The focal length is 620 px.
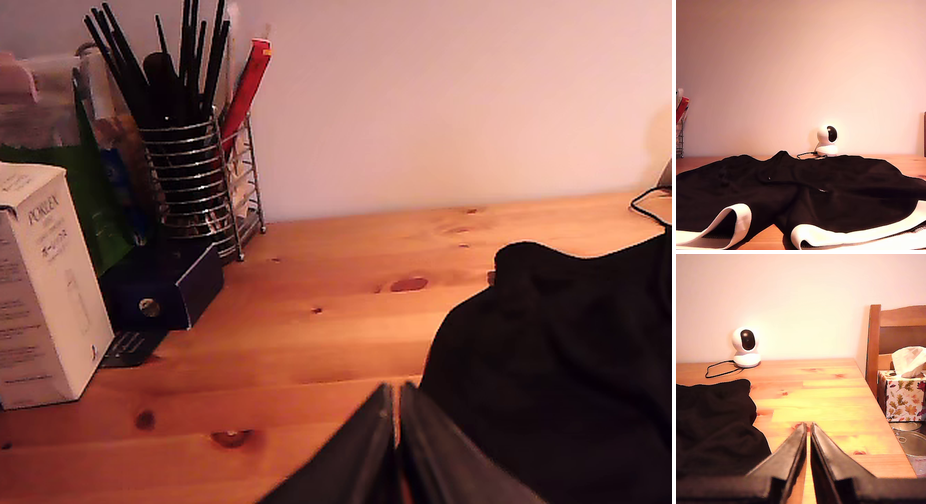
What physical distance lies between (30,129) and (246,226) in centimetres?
25.0

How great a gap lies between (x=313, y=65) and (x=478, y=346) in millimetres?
417

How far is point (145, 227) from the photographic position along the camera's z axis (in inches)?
25.50

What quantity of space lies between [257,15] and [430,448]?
0.68 meters

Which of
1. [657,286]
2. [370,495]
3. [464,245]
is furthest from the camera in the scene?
[464,245]

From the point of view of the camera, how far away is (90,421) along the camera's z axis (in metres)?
0.43

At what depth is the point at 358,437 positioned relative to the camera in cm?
10.4

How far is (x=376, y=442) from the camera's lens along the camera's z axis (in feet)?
0.33

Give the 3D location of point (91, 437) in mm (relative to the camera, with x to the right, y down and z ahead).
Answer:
(-156, 119, 411)

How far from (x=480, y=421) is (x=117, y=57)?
18.02 inches

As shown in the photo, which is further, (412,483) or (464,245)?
(464,245)

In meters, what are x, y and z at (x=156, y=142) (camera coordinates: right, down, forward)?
(-0.171, -0.105, 0.616)

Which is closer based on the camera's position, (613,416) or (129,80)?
(613,416)

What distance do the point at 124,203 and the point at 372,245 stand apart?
25.1cm

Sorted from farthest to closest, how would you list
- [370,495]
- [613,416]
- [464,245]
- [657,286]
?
[464,245], [657,286], [613,416], [370,495]

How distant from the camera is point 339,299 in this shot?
21.96 inches

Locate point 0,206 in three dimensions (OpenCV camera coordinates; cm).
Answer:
(-21.0, -2.9, 41.1)

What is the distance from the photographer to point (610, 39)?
2.298 feet

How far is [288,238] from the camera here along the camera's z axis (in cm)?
72.4

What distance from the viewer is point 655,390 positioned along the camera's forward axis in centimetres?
37.2

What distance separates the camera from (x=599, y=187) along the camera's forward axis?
0.77m

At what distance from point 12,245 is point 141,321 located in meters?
0.15
